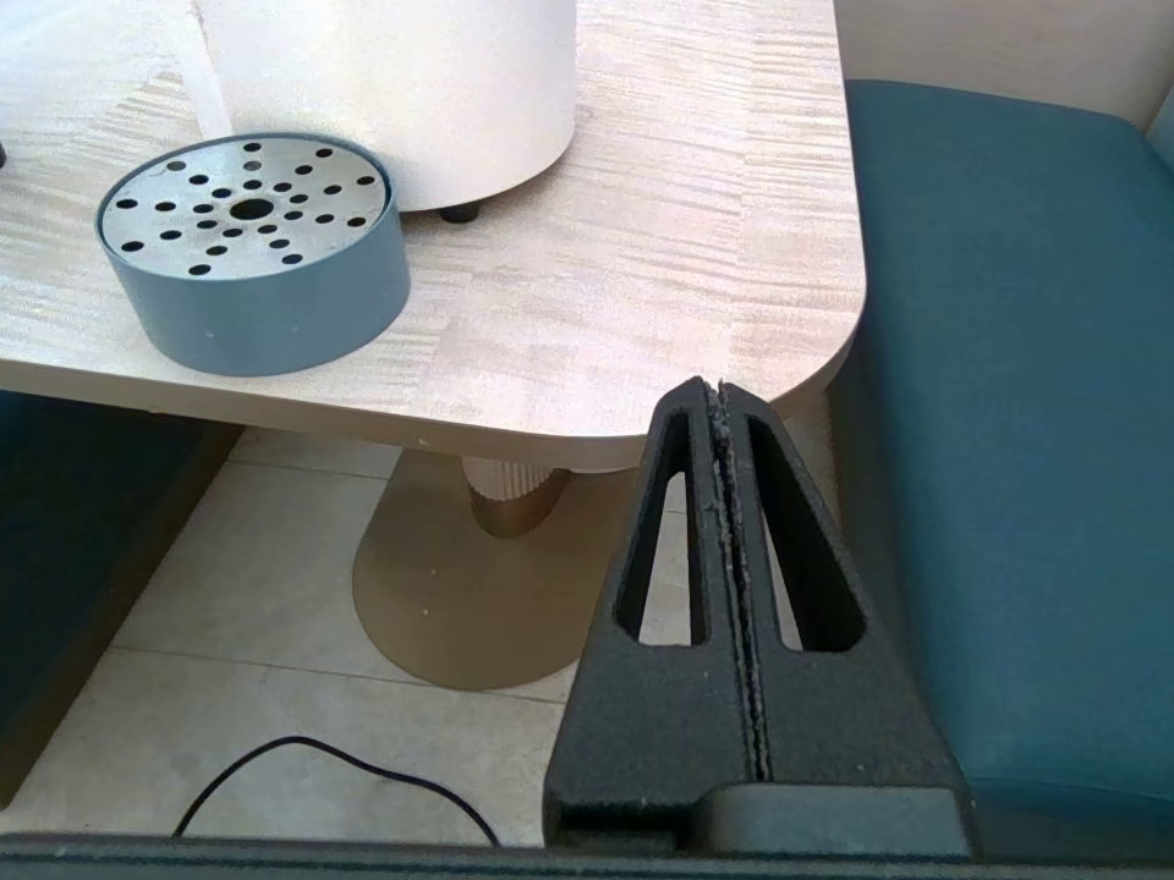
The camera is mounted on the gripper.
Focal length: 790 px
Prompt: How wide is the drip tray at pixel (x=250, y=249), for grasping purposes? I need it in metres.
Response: About 0.11 m, judging by the image.

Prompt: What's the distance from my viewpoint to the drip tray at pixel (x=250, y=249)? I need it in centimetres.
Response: Roughly 32 cm from the viewpoint.

